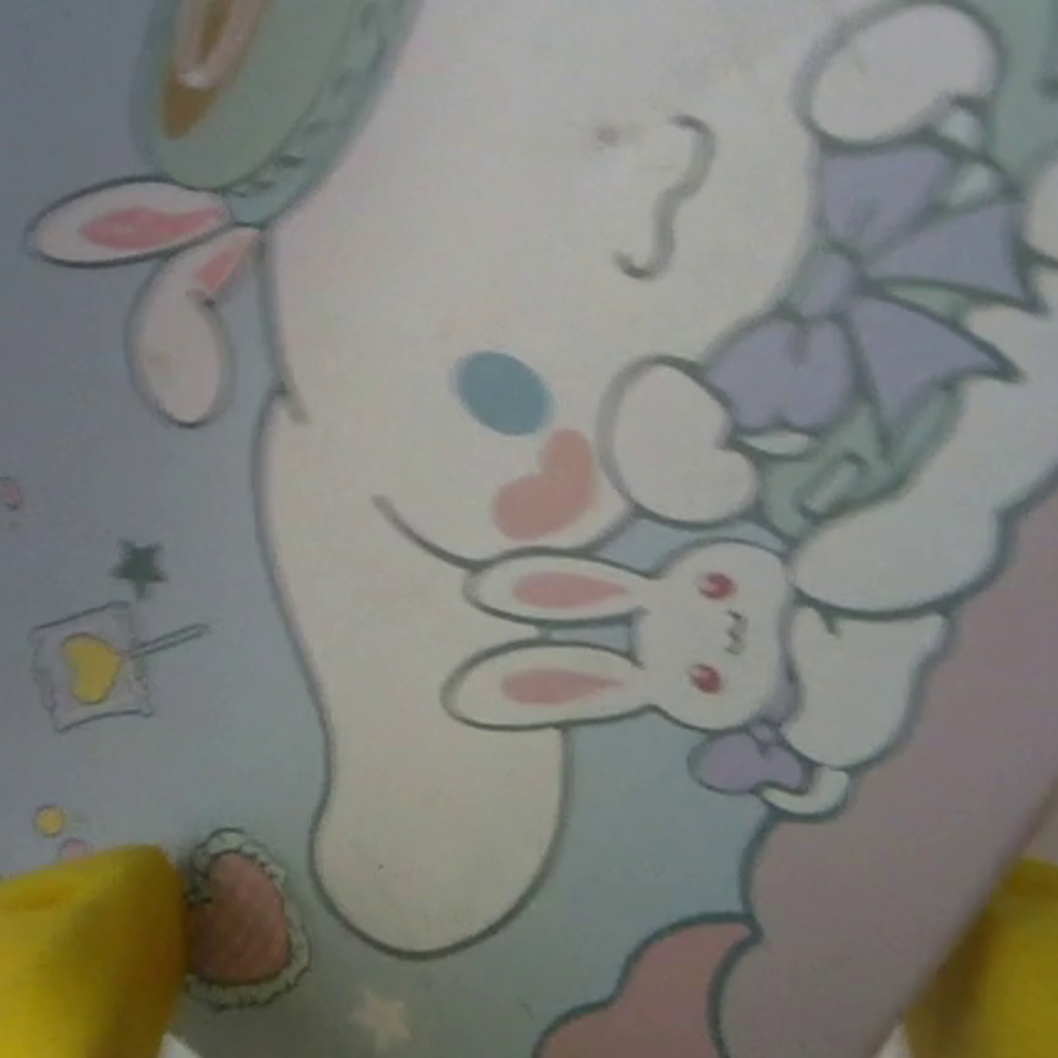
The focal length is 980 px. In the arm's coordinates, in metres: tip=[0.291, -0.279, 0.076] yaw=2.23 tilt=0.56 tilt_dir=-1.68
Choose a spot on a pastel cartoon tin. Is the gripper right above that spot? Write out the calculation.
Pastel cartoon tin: pixel (540, 428)
Spot straight below the gripper: (529, 889)
Gap right in the picture ≈ 0.009 m
Gap up in the picture ≈ 0.043 m
Picture right, in the arm's axes = (cos(yaw), sin(yaw)) = (cos(2.23), sin(2.23)) = (-0.612, 0.790)
Picture up, in the arm's axes = (-sin(yaw), cos(yaw)) = (-0.790, -0.612)
Move = gap right * picture right + gap up * picture up = 0.009 * (-0.612, 0.790) + 0.043 * (-0.790, -0.612) = (-0.039, -0.019) m
Target = tip + move = (0.291, -0.279) + (-0.039, -0.019) = (0.252, -0.298) m
Distance to move = sqrt((-0.039)^2 + (-0.019)^2) = 0.043 m
Lined up (within 0.02 m)? 0.043 >= 0.02, so no
